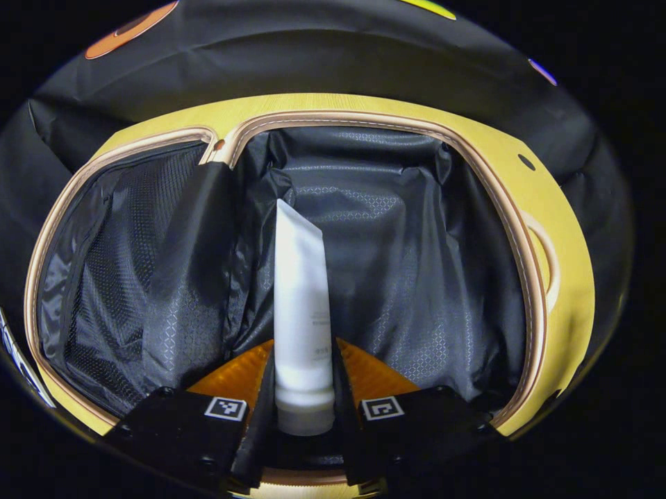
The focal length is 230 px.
Q: Where along the depth axis is pixel (171, 232), counting from the camera?
A: 10.4 centimeters
B: 46.0 centimeters
C: 5.0 centimeters
D: 21.9 centimeters
A: A: 10.4 centimeters
Q: Where along the depth axis is pixel (166, 122), counting from the camera?
A: 19.5 centimeters
B: 27.3 centimeters
C: 38.3 centimeters
A: B: 27.3 centimeters
Q: Where along the depth axis is pixel (362, 90), counting from the camera?
A: 14.4 centimeters
B: 6.6 centimeters
C: 31.5 centimeters
A: C: 31.5 centimeters
Q: Where along the depth axis is pixel (410, 162), counting from the camera?
A: 20.7 centimeters
B: 14.1 centimeters
C: 30.5 centimeters
A: A: 20.7 centimeters
Q: Where along the depth axis is pixel (339, 192), counting from the camera?
A: 34.3 centimeters
B: 20.1 centimeters
A: B: 20.1 centimeters
Q: Where along the depth axis is pixel (473, 186), counting from the camera?
A: 15.9 centimeters
B: 10.7 centimeters
A: A: 15.9 centimeters
